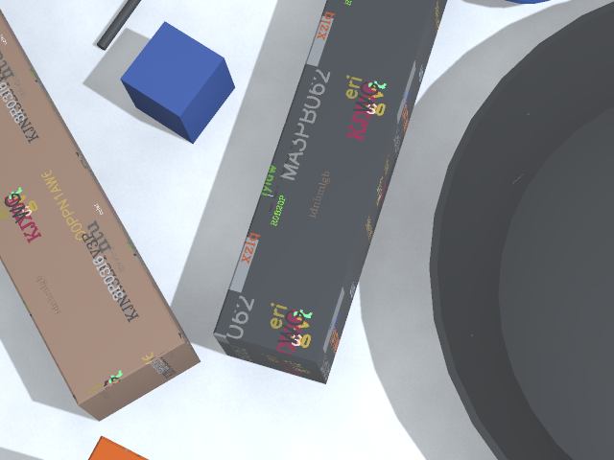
[request] Estimate how far from the lens the block at pixel column 178, row 81 is. [cm]
[reply] 60.0 cm.
[request] What's the distance from my viewpoint to point column 547, row 264, in cm?
[reply] 58.9 cm.
[request] Where along the depth axis is point column 434, row 1, counting from the camera, in cm?
[reply] 59.4 cm.
[request] Straight-line distance, point column 237, row 108 to the block at pixel column 178, row 81, in cm?
[reply] 3.7 cm.
[request] What is the direct line distance between point column 99, row 183 and point column 547, row 264, in cm?
[reply] 19.1 cm.
